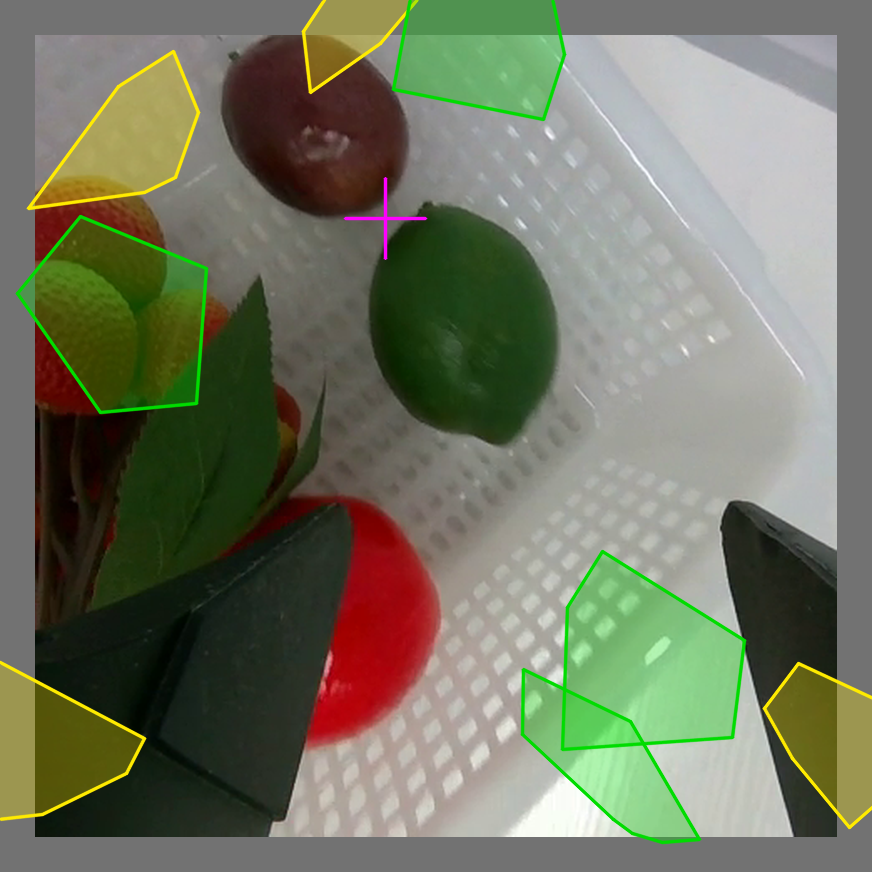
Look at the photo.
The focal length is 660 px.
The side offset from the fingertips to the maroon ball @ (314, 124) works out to 7 cm to the left.
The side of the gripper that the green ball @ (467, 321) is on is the left.
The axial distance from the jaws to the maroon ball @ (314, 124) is 13 cm.
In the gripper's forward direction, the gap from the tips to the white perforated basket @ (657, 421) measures 8 cm.
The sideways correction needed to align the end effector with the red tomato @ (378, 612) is 5 cm to the left.
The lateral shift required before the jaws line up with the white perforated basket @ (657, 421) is 5 cm to the right.
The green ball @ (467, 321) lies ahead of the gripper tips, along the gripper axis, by 8 cm.
